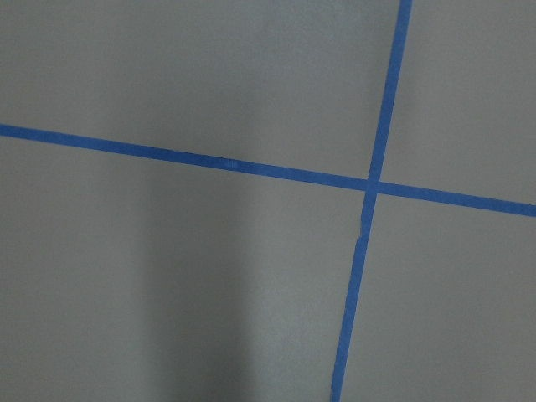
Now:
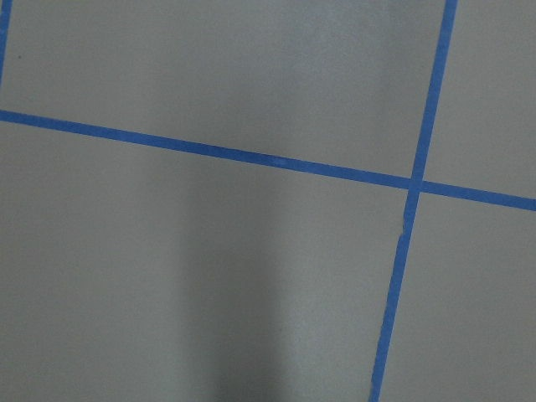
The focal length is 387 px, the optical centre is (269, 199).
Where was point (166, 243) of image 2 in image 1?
[116, 251]
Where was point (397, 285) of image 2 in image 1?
[355, 287]
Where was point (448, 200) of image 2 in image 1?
[405, 201]
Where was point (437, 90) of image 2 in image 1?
[393, 87]
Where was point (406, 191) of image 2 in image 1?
[363, 192]
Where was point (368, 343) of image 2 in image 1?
[328, 347]
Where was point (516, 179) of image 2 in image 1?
[473, 178]
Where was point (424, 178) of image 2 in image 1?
[381, 179]
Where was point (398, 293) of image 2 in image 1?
[356, 296]
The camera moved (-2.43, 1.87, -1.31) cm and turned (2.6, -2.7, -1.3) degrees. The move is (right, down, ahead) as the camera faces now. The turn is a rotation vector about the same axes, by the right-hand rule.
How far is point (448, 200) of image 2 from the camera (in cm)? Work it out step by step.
Match in image 1: (405, 201)
Lens distortion: small
Corrected for the turn = (405, 201) rotated by (-2.6, 2.7, 1.3) degrees = (426, 222)
Parallax in x = 426 - 448 = -22 px
Pixels from centre = 426 - 269 = 157 px
Depth = (focal length · move right - pixels from centre · move ahead) / parallax = (387 · (-2.43) - 157 · (-1.31)) / (-22) = (-940.41 - (-205.67)) / (-22) = -734.74 / (-22) = 33.4 cm
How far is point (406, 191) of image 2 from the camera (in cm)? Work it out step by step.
Match in image 1: (363, 192)
Lens distortion: small
Corrected for the turn = (363, 192) rotated by (-2.6, 2.7, 1.3) degrees = (383, 212)
Parallax in x = 383 - 406 = -23 px
Pixels from centre = 383 - 269 = 114 px
Depth = (focal length · move right - pixels from centre · move ahead) / parallax = (387 · (-2.43) - 114 · (-1.31)) / (-23) = (-940.41 - (-149.34)) / (-23) = -791.07 / (-23) = 34.4 cm
